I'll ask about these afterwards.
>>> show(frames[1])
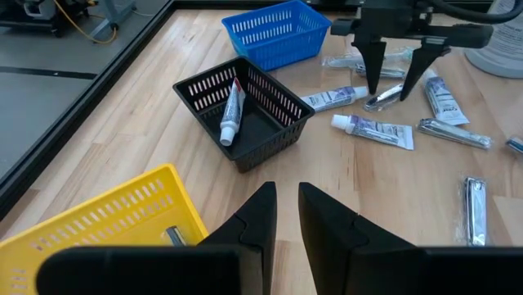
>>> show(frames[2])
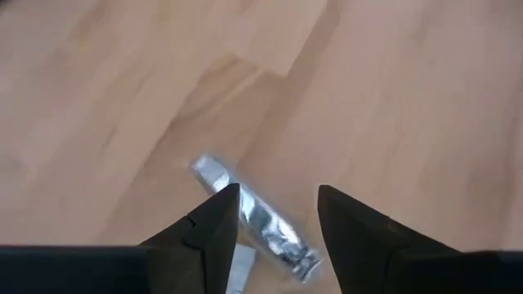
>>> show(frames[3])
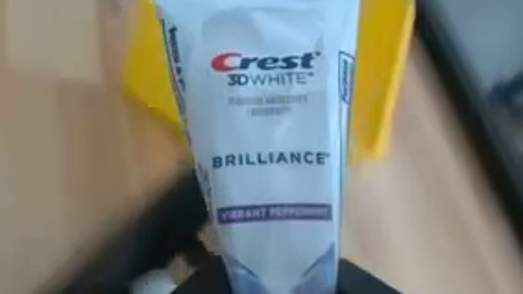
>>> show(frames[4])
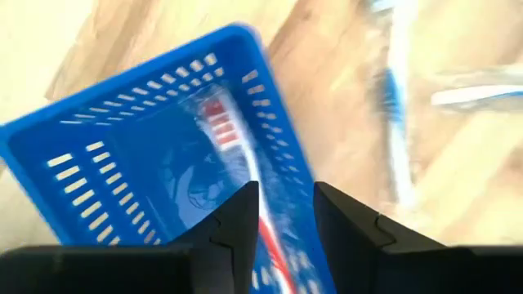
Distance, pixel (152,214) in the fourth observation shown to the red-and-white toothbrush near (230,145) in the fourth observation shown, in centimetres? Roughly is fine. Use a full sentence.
Measured in 3D, the distance from pixel (152,214) in the fourth observation shown to the red-and-white toothbrush near (230,145) in the fourth observation shown is 7 centimeters.
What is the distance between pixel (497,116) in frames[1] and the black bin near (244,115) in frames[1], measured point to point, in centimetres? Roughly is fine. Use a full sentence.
The estimated distance from the black bin near (244,115) in frames[1] to pixel (497,116) in frames[1] is 34 centimeters.
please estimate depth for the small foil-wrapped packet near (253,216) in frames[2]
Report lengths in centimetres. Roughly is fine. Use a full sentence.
The depth of the small foil-wrapped packet near (253,216) in frames[2] is 13 centimeters.
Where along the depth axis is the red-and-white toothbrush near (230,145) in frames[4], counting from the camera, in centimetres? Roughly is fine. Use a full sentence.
Looking through the camera, the red-and-white toothbrush near (230,145) in frames[4] is about 17 centimeters away.
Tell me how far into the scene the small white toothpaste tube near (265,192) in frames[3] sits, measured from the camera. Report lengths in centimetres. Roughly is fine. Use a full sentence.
In camera coordinates, the small white toothpaste tube near (265,192) in frames[3] has a depth of 9 centimeters.
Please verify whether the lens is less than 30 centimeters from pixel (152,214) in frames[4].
yes
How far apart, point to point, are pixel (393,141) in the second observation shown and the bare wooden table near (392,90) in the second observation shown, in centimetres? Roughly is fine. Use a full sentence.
distance from pixel (393,141) in the second observation shown to the bare wooden table near (392,90) in the second observation shown is roughly 3 centimeters
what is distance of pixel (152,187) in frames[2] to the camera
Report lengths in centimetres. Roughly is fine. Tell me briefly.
The camera depth at pixel (152,187) in frames[2] is 14 centimeters.
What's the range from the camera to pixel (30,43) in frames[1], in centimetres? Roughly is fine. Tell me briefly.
The depth of pixel (30,43) in frames[1] is 243 centimeters.
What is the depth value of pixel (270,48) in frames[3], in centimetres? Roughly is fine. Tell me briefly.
The depth of pixel (270,48) in frames[3] is 9 centimeters.
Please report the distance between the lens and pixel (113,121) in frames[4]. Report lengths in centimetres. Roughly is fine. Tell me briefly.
Pixel (113,121) in frames[4] sits 15 centimeters from the camera.
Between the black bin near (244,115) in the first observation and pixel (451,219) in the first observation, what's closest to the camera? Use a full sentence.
Of the black bin near (244,115) in the first observation and pixel (451,219) in the first observation, the one in front from the camera's view is pixel (451,219) in the first observation.
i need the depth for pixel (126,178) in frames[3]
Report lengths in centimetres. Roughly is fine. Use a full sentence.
The distance from the camera to pixel (126,178) in frames[3] is 23 centimeters.
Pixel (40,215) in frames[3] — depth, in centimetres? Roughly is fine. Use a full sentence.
Measured from the camera, pixel (40,215) in frames[3] is 20 centimeters away.
